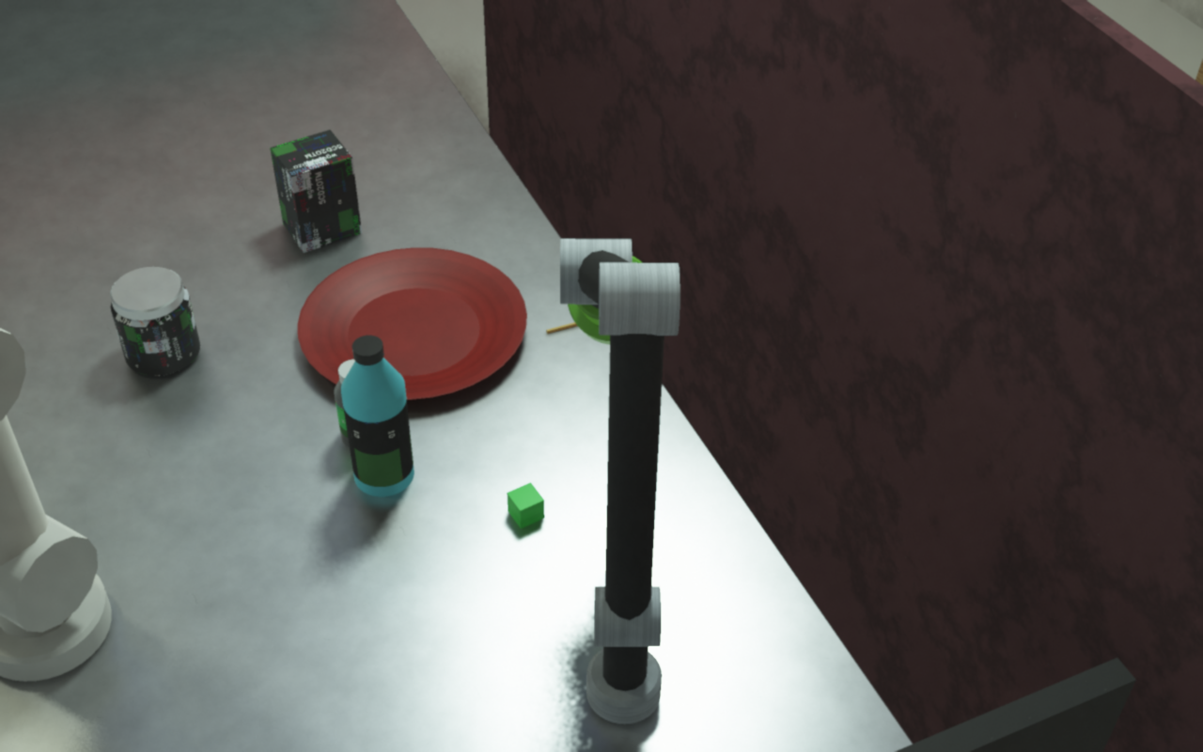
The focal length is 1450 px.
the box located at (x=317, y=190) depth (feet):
5.8
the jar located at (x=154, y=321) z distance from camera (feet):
5.2
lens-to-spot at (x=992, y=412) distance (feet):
4.9
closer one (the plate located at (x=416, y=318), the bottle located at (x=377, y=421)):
bottle
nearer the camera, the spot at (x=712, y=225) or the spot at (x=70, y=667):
spot at (x=70, y=667)
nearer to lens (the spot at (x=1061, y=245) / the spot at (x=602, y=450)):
spot at (x=1061, y=245)
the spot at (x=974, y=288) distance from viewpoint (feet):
4.8
